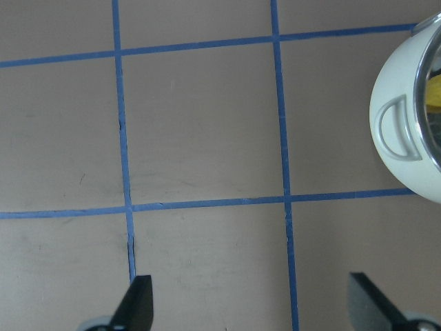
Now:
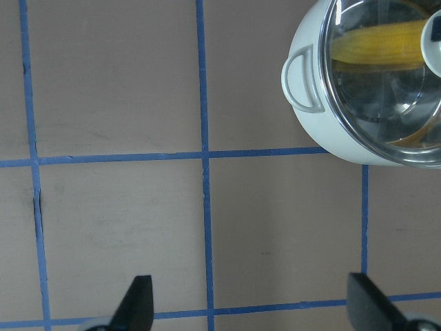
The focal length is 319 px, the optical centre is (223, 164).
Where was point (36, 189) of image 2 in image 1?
[130, 234]
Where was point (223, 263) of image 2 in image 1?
[308, 307]
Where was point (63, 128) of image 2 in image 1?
[154, 177]
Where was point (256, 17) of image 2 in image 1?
[334, 64]
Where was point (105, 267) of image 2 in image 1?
[193, 309]
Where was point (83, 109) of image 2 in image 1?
[172, 159]
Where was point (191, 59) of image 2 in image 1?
[271, 108]
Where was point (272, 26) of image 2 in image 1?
[350, 71]
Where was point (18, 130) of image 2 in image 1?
[115, 180]
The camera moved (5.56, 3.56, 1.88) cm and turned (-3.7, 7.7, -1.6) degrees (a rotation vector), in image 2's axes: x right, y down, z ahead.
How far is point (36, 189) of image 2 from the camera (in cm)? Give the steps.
Same point in image 1: (130, 234)
Lens distortion: small
Without the rotation = (130, 234) rotated by (3.7, -7.7, 1.6) degrees = (81, 212)
Parallax in x = 81 - 36 = 45 px
Pixels from centre = 81 - 223 = -142 px
Depth = (focal length · move right - pixels from centre · move ahead) / parallax = (319 · 5.56 - (-142) · 1.88) / 45 = (1773.64 - (-266.96)) / 45 = 2040.6 / 45 = 45.3 cm
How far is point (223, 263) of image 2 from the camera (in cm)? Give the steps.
Same point in image 1: (308, 307)
Lens distortion: small
Without the rotation = (308, 307) rotated by (3.7, -7.7, 1.6) degrees = (258, 281)
Parallax in x = 258 - 223 = 35 px
Pixels from centre = 258 - 223 = 35 px
Depth = (focal length · move right - pixels from centre · move ahead) / parallax = (319 · 5.56 - 35 · 1.88) / 35 = (1773.64 - 65.8) / 35 = 1707.84 / 35 = 48.8 cm
